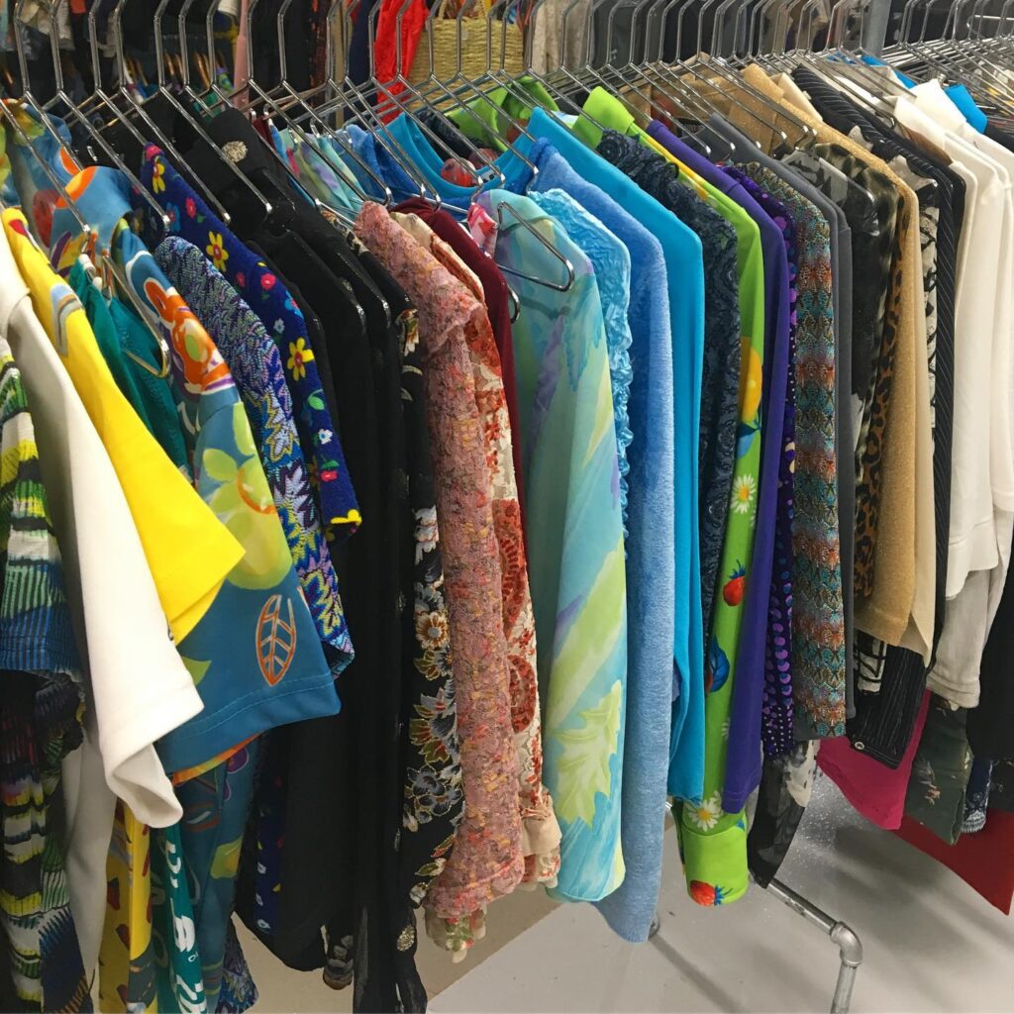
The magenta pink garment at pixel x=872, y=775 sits 1.91 meters from the camera.
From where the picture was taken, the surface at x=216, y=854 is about 1.34 meters away.
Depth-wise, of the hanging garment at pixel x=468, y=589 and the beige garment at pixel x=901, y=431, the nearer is the hanging garment.
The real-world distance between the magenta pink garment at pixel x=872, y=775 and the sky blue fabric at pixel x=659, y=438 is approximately 0.74 meters.
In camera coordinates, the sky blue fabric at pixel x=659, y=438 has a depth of 1.38 meters.
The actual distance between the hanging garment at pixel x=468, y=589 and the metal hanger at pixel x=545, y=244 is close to 0.31 meters.
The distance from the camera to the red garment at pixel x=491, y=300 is 1.32 meters.
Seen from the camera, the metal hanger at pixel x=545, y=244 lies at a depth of 1.33 meters.
